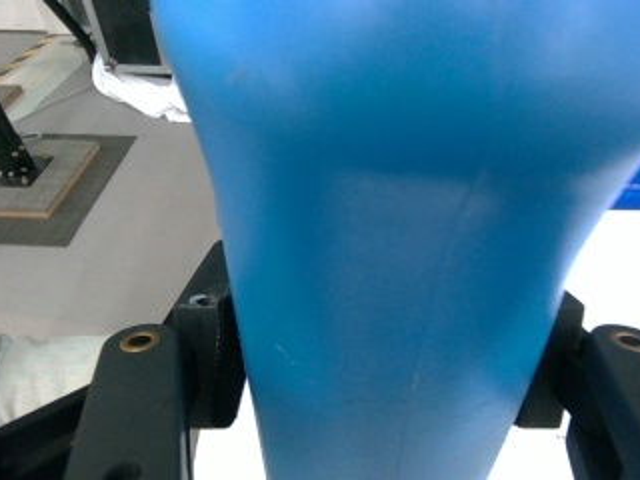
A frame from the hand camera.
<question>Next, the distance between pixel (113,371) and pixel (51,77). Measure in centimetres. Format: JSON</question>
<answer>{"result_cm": 255.4}</answer>
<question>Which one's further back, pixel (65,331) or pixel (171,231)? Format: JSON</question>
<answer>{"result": "pixel (171,231)"}</answer>
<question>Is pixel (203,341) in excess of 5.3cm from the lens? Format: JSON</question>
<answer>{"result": true}</answer>
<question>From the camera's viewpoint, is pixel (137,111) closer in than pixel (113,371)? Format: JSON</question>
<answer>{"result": false}</answer>
